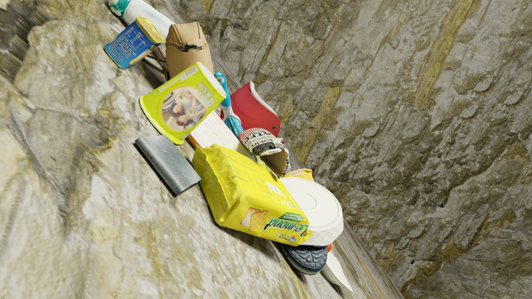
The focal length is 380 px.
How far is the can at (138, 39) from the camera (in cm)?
71.0
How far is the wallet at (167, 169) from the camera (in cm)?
57.8
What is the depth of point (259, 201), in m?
0.66
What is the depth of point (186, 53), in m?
0.77
